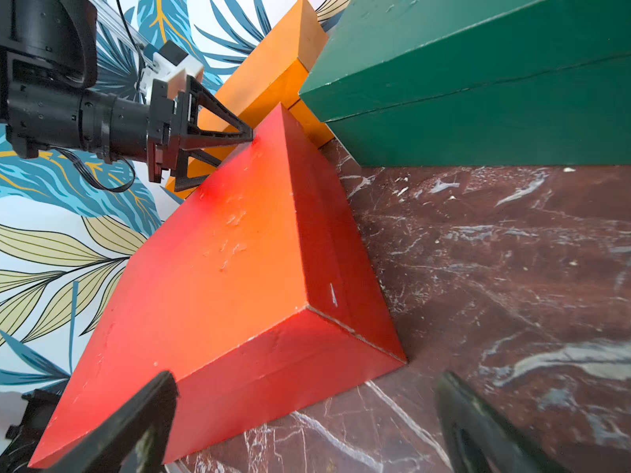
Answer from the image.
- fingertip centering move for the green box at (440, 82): right: 91 mm, then up: 92 mm
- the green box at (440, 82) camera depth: 179 mm
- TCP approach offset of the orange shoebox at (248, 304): 60 mm
